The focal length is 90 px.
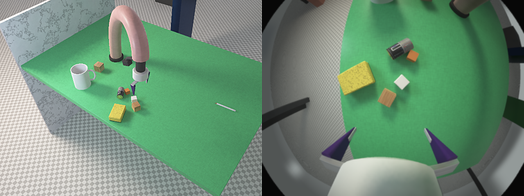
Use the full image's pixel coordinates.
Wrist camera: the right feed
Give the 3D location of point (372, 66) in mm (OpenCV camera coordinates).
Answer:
(-56, -85, 229)

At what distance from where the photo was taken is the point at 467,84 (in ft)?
0.757

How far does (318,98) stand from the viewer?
39.24 inches

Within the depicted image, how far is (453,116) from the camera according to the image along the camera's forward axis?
10.10 inches

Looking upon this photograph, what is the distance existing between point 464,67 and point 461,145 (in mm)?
330

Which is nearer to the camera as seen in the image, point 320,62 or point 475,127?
point 475,127

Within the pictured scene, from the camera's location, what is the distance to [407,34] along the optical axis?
0.675ft

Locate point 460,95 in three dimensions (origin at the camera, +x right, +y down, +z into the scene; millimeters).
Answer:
(220, -9, 240)

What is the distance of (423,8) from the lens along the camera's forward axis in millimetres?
178

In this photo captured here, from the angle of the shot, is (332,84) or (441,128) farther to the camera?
(332,84)

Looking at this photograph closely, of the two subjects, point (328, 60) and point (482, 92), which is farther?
point (328, 60)

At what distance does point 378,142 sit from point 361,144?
0.069 meters

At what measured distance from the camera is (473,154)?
314 mm

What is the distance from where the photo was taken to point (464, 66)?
21.8 centimetres

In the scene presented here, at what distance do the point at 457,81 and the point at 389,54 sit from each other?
0.709ft

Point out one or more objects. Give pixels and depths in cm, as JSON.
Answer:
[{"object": "block", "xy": [386, 97], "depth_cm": 21.4}, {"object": "battery", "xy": [399, 49], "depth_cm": 18.8}, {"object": "cube", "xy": [401, 82], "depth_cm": 21.1}, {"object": "sponge", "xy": [356, 78], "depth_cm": 20.7}]

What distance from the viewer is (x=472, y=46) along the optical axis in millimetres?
197

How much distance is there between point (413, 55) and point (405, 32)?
3.17 inches
